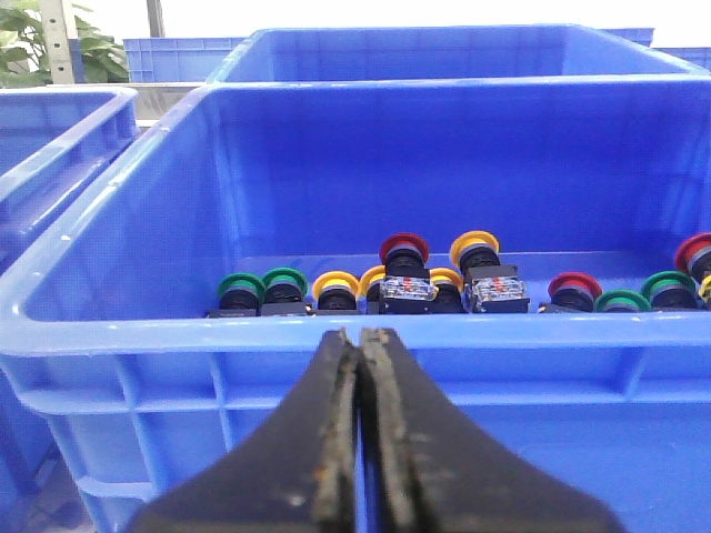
Q: Does pixel [542, 271] lie beyond 0.6 m of the camera? Return JSON.
A: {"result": false}
Q: How far into the scene is the red button located at [402, 248], counting from the camera, in m? Round it. Return JSON.
A: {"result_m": 0.42}
Q: Given pixel [21, 304] and the yellow button located at [474, 245], return the one farther from the camera. Return JSON.
A: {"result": "yellow button located at [474, 245]"}
Q: Is it the case that pixel [274, 144] is closer to the camera than pixel [47, 389]? Return JSON.
A: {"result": false}
Q: How far does pixel [116, 156] lie from the point of view of this shot, in m? Round it. Return JSON.
A: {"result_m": 0.40}
